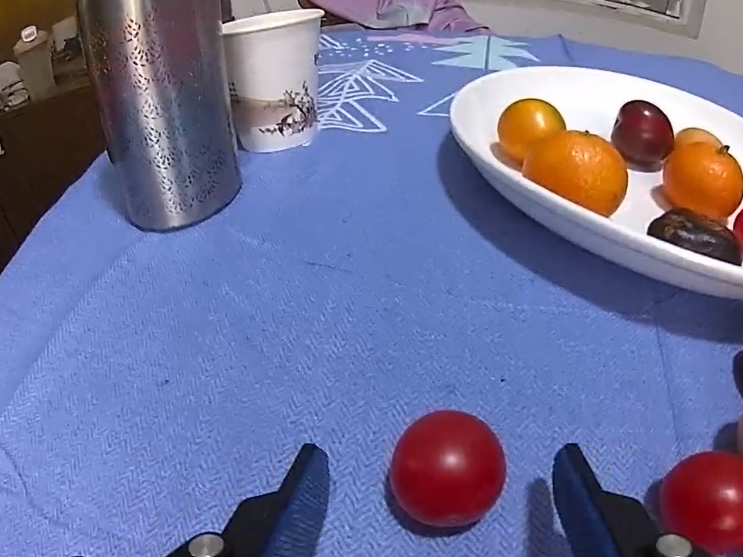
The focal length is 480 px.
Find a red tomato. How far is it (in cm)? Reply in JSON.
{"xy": [446, 479], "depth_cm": 10.9}
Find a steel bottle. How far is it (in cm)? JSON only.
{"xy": [158, 37], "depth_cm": 14.7}
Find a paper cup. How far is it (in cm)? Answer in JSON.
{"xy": [274, 79], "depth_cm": 23.5}
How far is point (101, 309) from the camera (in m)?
0.170
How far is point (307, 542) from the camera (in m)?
0.095
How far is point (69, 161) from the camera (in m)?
0.780
